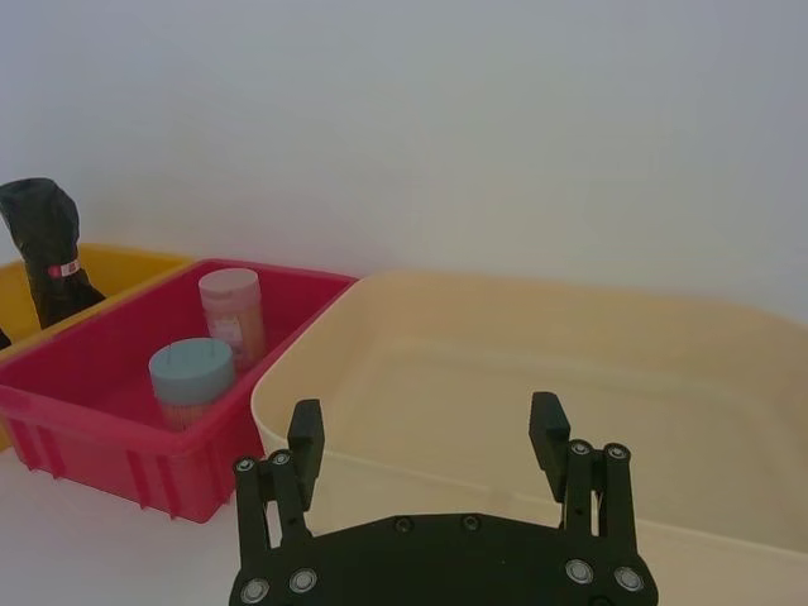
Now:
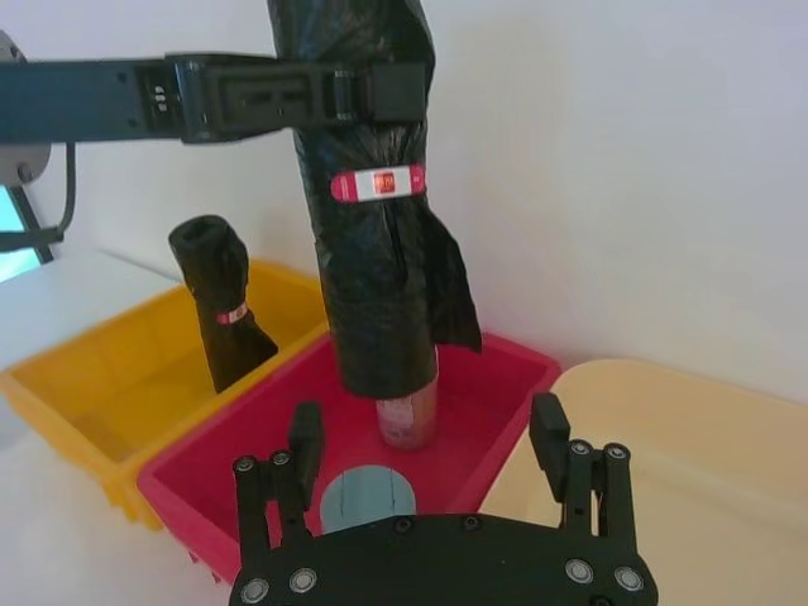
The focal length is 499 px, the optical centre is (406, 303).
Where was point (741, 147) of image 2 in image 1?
[448, 96]
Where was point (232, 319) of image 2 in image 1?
[64, 273]
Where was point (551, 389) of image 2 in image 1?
[349, 290]
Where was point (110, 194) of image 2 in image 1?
out of view
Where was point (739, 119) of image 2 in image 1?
[443, 77]
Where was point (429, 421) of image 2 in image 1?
[256, 340]
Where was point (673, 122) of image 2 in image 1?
[405, 82]
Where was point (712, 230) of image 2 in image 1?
[445, 159]
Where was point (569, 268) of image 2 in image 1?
[358, 205]
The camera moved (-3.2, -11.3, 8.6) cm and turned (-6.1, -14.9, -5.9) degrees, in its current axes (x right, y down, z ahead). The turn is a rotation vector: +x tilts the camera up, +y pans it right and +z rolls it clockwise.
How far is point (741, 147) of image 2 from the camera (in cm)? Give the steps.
In image 1: (448, 96)
Lens distortion: small
With the camera's turn undone = (448, 96) rotated by (6.1, 14.9, 5.9) degrees = (618, 27)
Disparity in x = 618 - 741 = -123 px
Pixels from centre = 618 - 406 = 212 px
Depth = (focal length * move right - pixels from centre * move ahead) / disparity = (499 * (-3.2) - 212 * 8.6) / (-123) = (-1596.8 - 1823.2) / (-123) = -3420 / (-123) = 27.8 cm
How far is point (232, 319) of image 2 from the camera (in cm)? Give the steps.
In image 1: (64, 273)
Lens distortion: small
With the camera's turn undone = (64, 273) rotated by (6.1, 14.9, 5.9) degrees = (232, 201)
Disparity in y = 201 - 319 = -118 px
Pixels from centre = 201 - 303 = -102 px
Depth = (focal length * move down - pixels from centre * move ahead) / disparity = (499 * (-11.3) - (-102) * 8.6) / (-118) = (-5638.7 - (-877.2)) / (-118) = -4761.5 / (-118) = 40.4 cm
